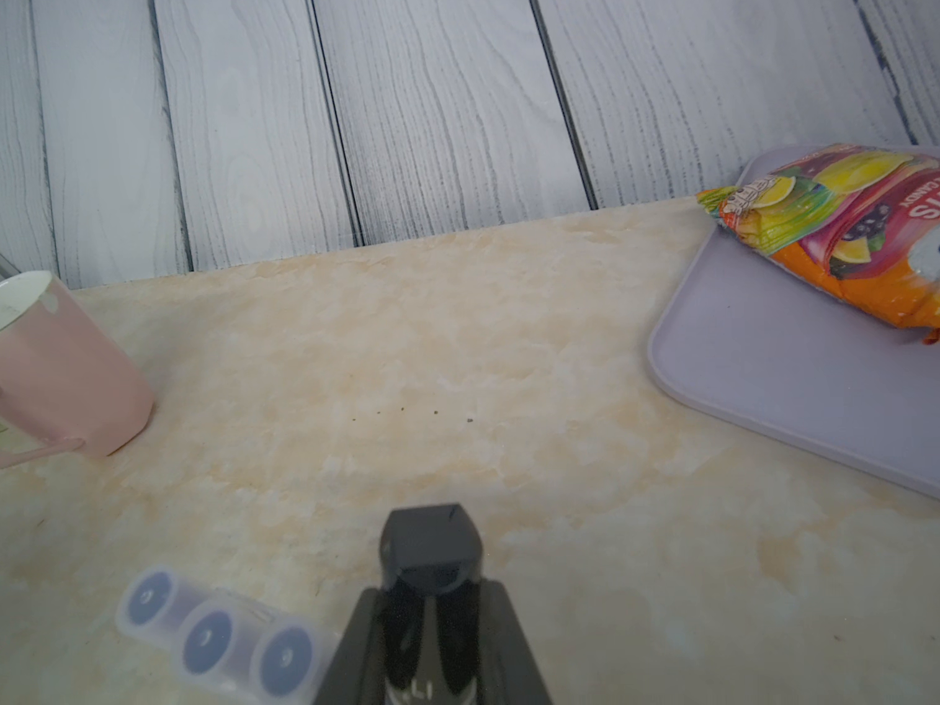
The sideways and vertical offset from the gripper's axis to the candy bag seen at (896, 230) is 9.3 in right and 1.9 in up.
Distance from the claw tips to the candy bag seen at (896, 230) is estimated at 11.3 in.
